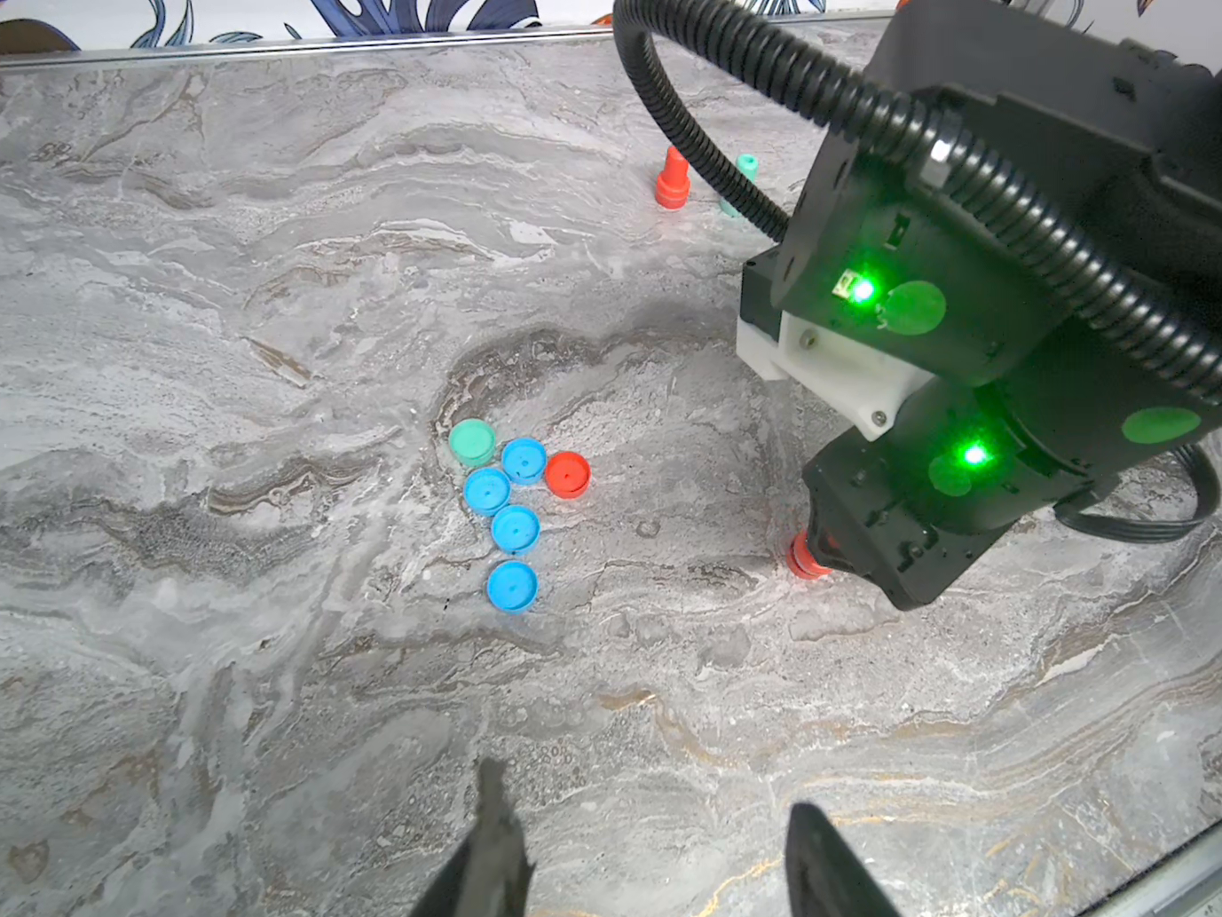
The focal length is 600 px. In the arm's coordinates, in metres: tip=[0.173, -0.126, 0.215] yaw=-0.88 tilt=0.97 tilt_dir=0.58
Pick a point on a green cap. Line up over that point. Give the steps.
Green cap: pixel (469, 438)
Spot straight below the gripper: (582, 843)
Offset right in the image ≈ -0.077 m
Offset up in the image ≈ 0.197 m
Image right, in the arm's axes = (cos(yaw), sin(yaw)) = (cos(-0.88), sin(-0.88)) = (0.637, -0.771)
Image up, in the arm's axes = (-sin(yaw), cos(yaw)) = (0.771, 0.637)
Move = offset right × image right + offset up × image up = -0.077 × (0.637, -0.771) + 0.197 × (0.771, 0.637) = (0.103, 0.185) m
New position = tip + move = (0.173, -0.126) + (0.103, 0.185) = (0.276, 0.059) m
Length of the move = √(0.103² + 0.185²) = 0.212 m
Lined up before moving (within 0.02 m)? 0.212 ≥ 0.02, so no
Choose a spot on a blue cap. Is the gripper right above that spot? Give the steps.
Blue cap: pixel (523, 456)
Spot straight below the gripper: (582, 843)
Offset right in the image ≈ -0.046 m
Offset up in the image ≈ 0.187 m
Image right, in the arm's axes = (cos(yaw), sin(yaw)) = (cos(-0.88), sin(-0.88)) = (0.637, -0.771)
Image up, in the arm's axes = (-sin(yaw), cos(yaw)) = (0.771, 0.637)
Move = offset right × image right + offset up × image up = -0.046 × (0.637, -0.771) + 0.187 × (0.771, 0.637) = (0.115, 0.155) m
New position = tip + move = (0.173, -0.126) + (0.115, 0.155) = (0.288, 0.029) m
Length of the move = √(0.115² + 0.155²) = 0.193 m
Lined up (within 0.02 m)? 0.193 ≥ 0.02, so no
